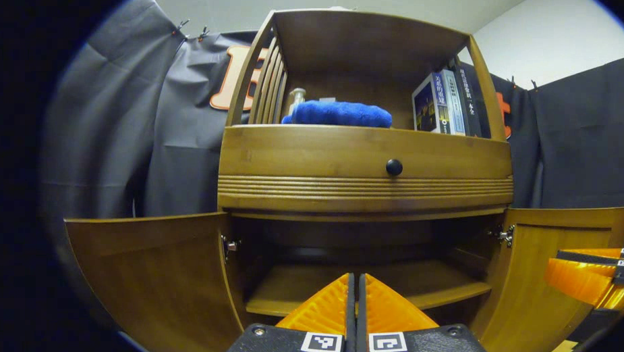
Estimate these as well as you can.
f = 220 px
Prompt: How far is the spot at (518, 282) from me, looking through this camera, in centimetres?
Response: 20.8cm

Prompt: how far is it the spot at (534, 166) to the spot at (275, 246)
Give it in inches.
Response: 41.2in

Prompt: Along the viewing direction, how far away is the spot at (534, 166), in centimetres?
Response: 52.8cm

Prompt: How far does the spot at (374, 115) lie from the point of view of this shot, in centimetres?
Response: 34.9cm

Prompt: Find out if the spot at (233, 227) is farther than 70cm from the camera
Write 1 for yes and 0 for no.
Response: 0

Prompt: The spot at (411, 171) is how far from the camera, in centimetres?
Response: 30.4cm

